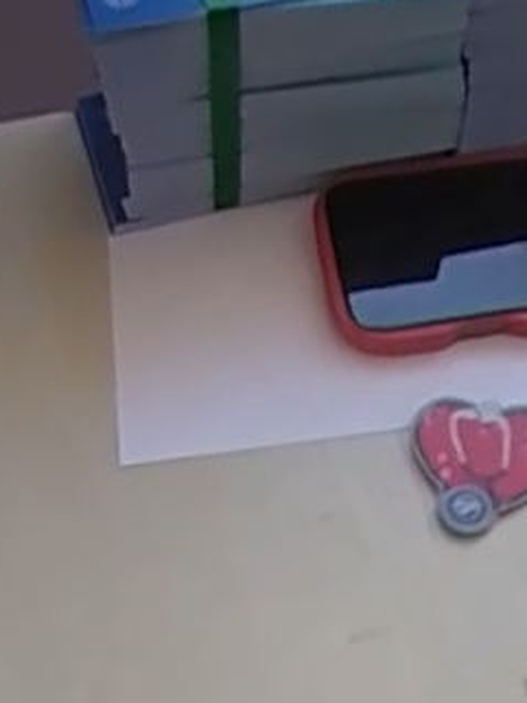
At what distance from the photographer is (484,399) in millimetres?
451

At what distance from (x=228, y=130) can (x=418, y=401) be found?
0.130 meters

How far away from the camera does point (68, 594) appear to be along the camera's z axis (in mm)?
417

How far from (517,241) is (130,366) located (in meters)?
0.216

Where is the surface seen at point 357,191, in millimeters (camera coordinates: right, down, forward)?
(40, -67, 516)

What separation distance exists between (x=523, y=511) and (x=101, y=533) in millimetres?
145

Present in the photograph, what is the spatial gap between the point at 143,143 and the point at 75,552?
0.156 meters

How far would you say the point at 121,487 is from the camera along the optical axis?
0.442m

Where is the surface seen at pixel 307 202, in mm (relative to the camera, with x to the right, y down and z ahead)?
(18, -62, 511)

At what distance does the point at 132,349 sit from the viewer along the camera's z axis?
1.565 ft

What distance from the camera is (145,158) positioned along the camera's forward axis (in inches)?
19.01

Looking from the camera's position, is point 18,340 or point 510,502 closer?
point 510,502

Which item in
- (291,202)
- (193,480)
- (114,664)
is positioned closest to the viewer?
(114,664)

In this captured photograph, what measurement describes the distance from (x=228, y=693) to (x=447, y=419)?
0.405 ft

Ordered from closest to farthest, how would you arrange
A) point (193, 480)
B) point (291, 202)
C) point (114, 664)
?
point (114, 664)
point (193, 480)
point (291, 202)

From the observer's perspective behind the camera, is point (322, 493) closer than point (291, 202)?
Yes

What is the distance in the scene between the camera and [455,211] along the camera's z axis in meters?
0.554

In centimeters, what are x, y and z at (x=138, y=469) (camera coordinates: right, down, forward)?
(-4.4, 4.1, 44.5)

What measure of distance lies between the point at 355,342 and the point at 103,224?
0.390 feet

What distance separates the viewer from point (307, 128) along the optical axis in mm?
490

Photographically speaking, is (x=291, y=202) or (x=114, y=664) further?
(x=291, y=202)

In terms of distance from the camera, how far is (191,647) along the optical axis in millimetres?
405

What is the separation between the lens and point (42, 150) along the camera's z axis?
1.735 ft
